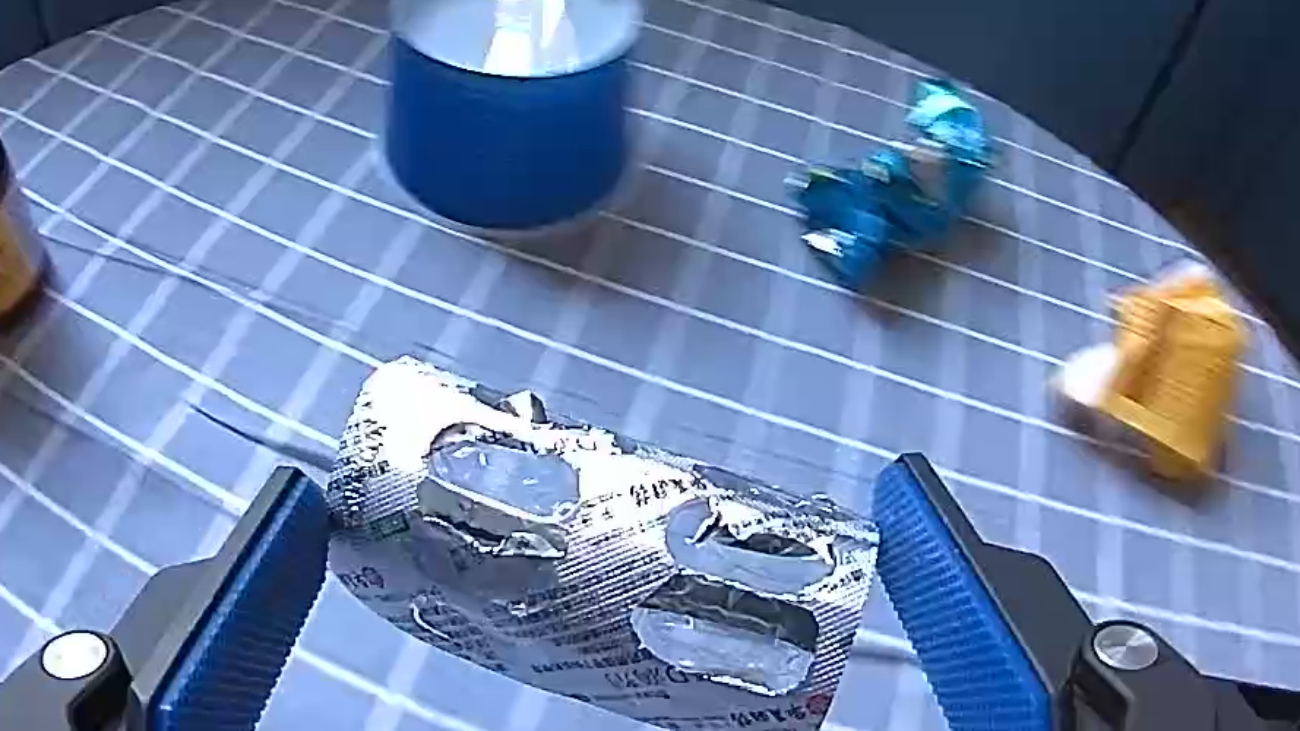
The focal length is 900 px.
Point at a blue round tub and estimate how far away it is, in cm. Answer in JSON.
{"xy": [509, 107], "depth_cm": 23.7}
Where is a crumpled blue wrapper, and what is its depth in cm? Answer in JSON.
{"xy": [894, 187], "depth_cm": 25.7}
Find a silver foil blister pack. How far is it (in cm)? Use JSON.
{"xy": [601, 560], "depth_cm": 10.8}
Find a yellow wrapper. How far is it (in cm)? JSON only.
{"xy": [1172, 377], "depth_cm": 21.7}
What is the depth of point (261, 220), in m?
0.257
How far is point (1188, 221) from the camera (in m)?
1.268
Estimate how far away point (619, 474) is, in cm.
11.4
